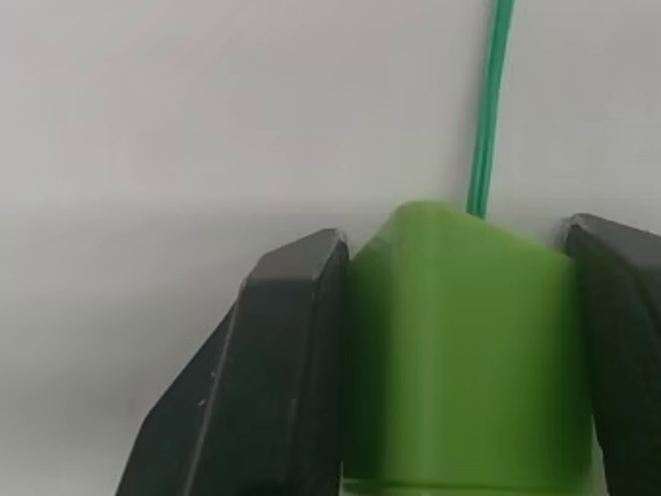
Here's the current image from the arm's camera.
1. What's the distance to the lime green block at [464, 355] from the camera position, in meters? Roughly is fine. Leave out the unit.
0.08
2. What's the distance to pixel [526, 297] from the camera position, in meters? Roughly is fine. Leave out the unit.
0.08
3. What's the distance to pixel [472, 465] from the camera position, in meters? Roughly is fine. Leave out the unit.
0.08
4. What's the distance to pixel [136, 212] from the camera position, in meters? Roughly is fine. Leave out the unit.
0.11
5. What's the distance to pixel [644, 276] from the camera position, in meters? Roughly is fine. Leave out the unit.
0.07
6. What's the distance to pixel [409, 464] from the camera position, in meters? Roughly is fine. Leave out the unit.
0.08
